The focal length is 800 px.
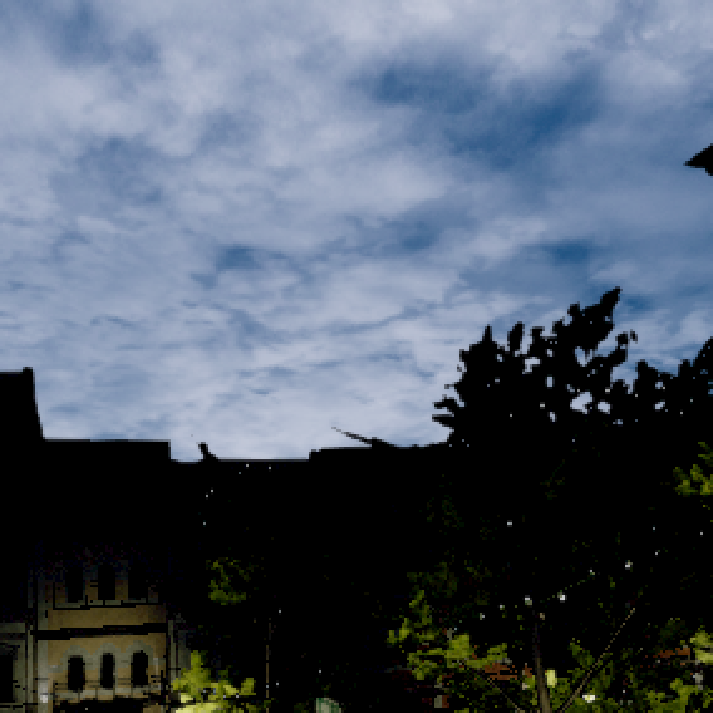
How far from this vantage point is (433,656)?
916cm

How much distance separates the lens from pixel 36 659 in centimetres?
2295

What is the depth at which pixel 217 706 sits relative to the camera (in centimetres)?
1986

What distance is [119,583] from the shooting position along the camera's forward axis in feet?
80.8

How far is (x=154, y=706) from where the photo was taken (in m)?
23.9
